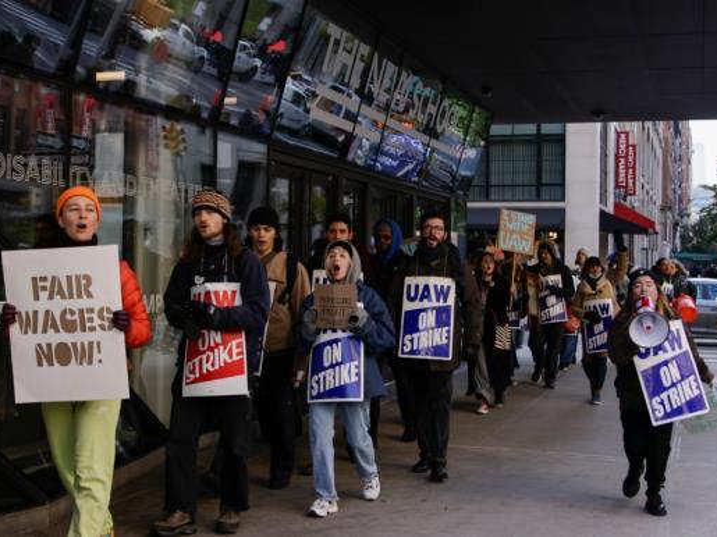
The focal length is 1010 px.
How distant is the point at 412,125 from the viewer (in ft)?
46.4

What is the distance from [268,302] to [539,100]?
1129cm

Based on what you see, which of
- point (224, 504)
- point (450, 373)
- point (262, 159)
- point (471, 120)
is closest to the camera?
point (224, 504)

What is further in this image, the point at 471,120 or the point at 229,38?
the point at 471,120

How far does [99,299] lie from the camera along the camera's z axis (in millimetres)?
4953

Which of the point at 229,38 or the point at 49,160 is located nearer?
the point at 49,160

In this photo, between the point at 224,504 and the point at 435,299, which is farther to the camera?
the point at 435,299

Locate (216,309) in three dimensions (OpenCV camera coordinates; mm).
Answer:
(-772, 223, 5496)

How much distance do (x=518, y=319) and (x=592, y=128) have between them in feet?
85.5

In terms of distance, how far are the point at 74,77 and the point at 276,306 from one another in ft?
6.73

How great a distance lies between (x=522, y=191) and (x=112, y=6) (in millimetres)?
32593

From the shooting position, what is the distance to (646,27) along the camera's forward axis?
36.7 ft

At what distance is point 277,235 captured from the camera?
7.14 metres

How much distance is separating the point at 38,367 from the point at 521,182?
3452 centimetres

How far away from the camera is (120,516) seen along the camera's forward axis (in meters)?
6.20

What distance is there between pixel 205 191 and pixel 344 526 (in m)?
2.14

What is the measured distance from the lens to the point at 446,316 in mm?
7409

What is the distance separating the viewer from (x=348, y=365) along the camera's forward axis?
6406 mm

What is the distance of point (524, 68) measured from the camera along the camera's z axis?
44.6 ft

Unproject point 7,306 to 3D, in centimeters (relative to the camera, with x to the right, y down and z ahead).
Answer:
(-172, 19, 495)

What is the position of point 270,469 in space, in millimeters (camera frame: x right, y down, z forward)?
(-625, 1434, 7218)

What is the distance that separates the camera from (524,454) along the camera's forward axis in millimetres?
8413

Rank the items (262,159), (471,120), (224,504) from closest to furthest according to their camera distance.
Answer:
(224,504), (262,159), (471,120)
